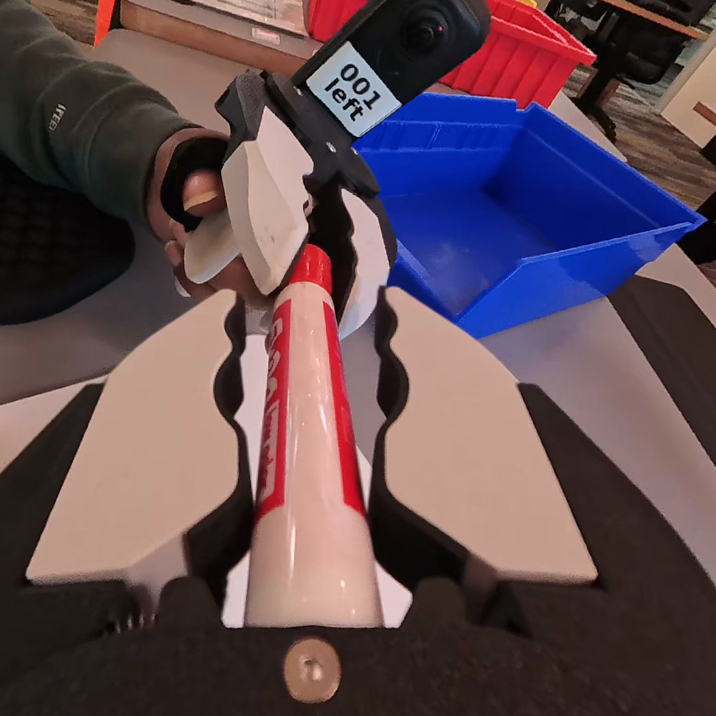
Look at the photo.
Q: distance between the spot at pixel <453, 292> and the spot at pixel <111, 175> in m? Tell me briefly.
0.280 metres
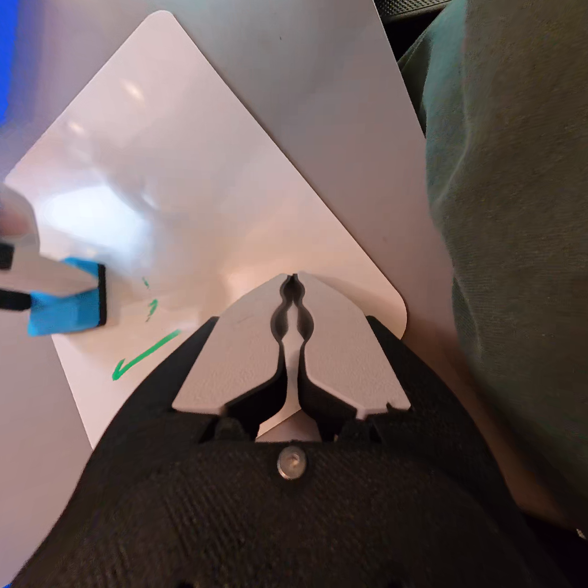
Q: distance between the spot at pixel <454, 9> and the spot at pixel <248, 376> in m? Tell me briefly.
0.212 metres
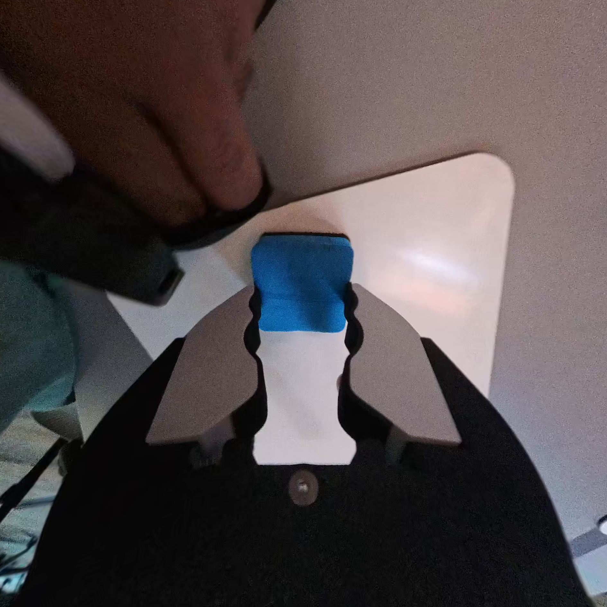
Q: distance between the spot at pixel <335, 190> and the spot at pixel <377, 228> in m? Tell me briefly.
0.030 metres
